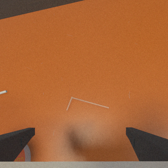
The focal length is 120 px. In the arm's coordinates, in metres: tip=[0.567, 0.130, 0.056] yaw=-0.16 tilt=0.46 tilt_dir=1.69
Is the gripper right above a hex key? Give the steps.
Hex key: pixel (85, 101)
Going straight down, the gripper lands at: (90, 134)
Offset right in the image ≈ -0.009 m
Offset up in the image ≈ 0.054 m
Image right, in the arm's axes = (cos(yaw), sin(yaw)) = (cos(-0.16), sin(-0.16)) = (0.987, -0.159)
Image up, in the arm's axes = (-sin(yaw), cos(yaw)) = (0.159, 0.987)
Move = offset right × image right + offset up × image up = -0.009 × (0.987, -0.159) + 0.054 × (0.159, 0.987) = (0.000, 0.055) m
New position = tip + move = (0.567, 0.130) + (0.000, 0.055) = (0.567, 0.185) m
Length of the move = √(0.000² + 0.055²) = 0.055 m
Lined up (within 0.02 m)? 0.055 ≥ 0.02, so no
